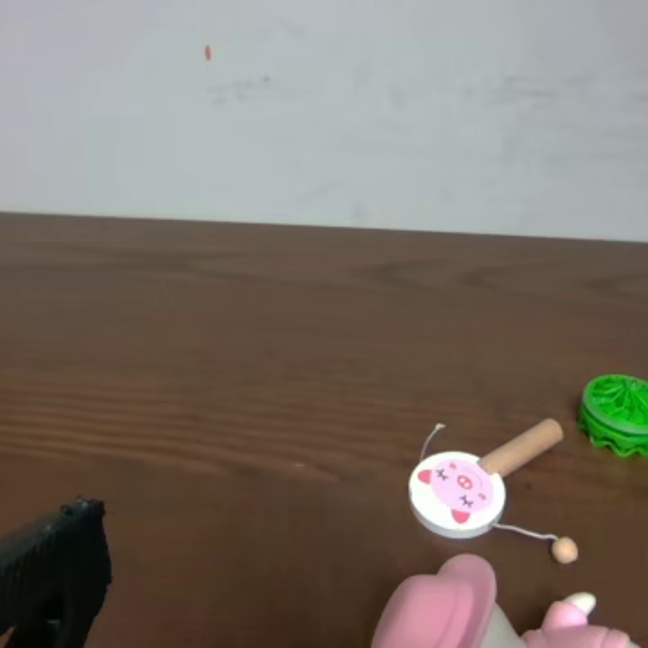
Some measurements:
### Taking the pink toy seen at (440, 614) as the fixed target, in which direction, right or left, must the wooden handle travel within the frame?
Left

### with the pink toy as reference, is the wooden handle up or down in the image
Up

### depth relative to the camera, the pink toy vs the wooden handle: farther or closer?
Closer

